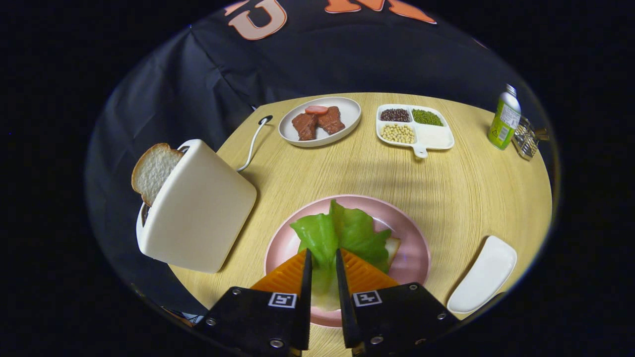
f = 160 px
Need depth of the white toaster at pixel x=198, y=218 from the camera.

0.178 metres

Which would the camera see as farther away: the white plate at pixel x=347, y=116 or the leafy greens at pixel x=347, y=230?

The white plate

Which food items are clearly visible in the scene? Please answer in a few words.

Bread, lettuce, meat, and beans or grains

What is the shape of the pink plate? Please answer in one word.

Round

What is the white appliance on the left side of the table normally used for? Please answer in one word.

Toasting

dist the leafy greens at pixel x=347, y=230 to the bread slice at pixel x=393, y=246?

0.064 metres

